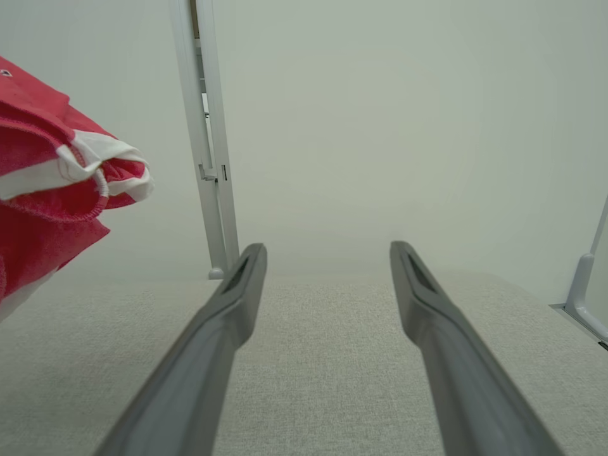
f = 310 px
Relative to the camera, pixel (77, 27) sits at a depth of 633 mm.
The camera sees pixel (544, 206) at a depth of 748 mm.
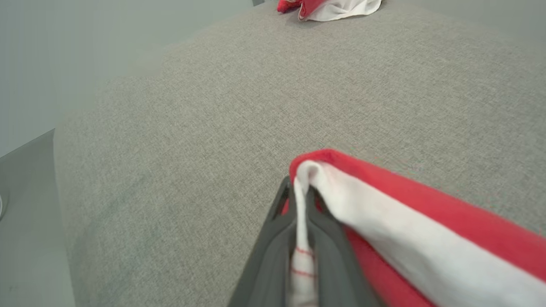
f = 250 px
Relative to the camera, pixel (248, 49) sits at a depth of 316 mm.
The camera sees pixel (168, 272) at a depth of 164 mm.
